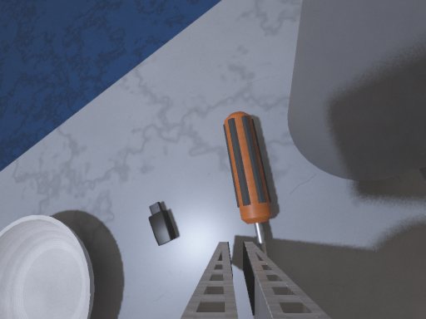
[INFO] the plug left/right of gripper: Left
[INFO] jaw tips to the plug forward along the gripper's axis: 2 centimeters
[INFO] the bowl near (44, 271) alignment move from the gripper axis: 14 centimeters left; 3 centimeters down
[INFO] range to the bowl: 16 centimeters
